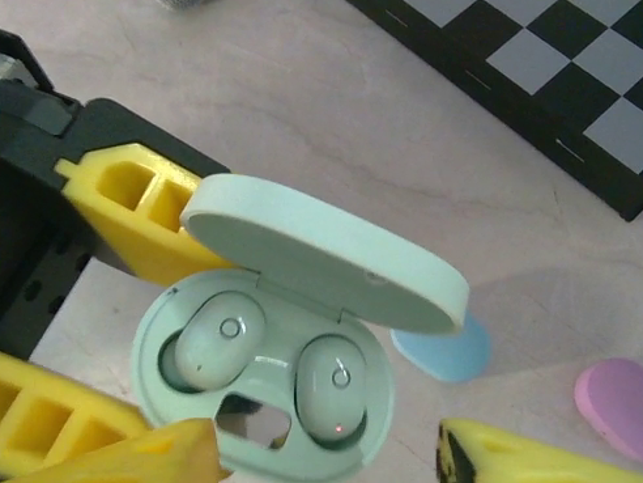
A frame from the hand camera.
Prompt: Out of the checkerboard near column 561, row 54 and the matte purple oval case near column 633, row 410, which is closer in?
(A) the matte purple oval case (B) the checkerboard
Response: A

Prompt: Out of the spot at column 533, row 475 and the flat pale-blue oval case near column 443, row 352, which is closer in?
(A) the flat pale-blue oval case near column 443, row 352 (B) the spot at column 533, row 475
Response: B

Prompt: Out of the spot at column 622, row 122 and the spot at column 388, row 107, which is closer in?
(A) the spot at column 622, row 122 (B) the spot at column 388, row 107
Response: A

